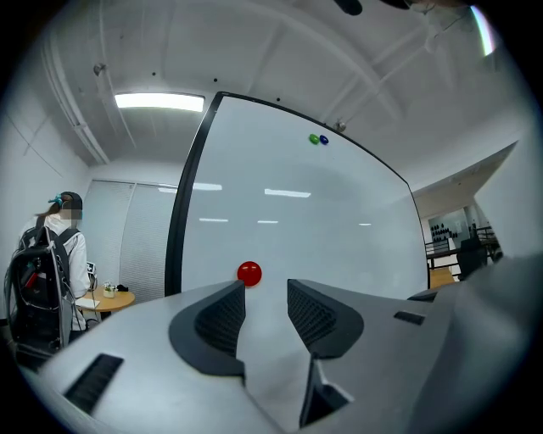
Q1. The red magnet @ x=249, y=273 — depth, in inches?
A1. Close to 5.8 in.

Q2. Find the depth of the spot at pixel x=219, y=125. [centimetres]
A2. The camera is 20.9 cm from the spot at pixel x=219, y=125.

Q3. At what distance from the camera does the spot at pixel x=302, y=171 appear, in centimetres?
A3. 24.1 cm or so.

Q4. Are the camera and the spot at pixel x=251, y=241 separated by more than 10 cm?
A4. yes

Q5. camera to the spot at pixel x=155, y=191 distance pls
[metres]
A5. Roughly 1.730 m.

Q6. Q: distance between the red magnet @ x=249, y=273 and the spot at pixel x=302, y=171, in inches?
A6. Around 8.0 in, point to point.

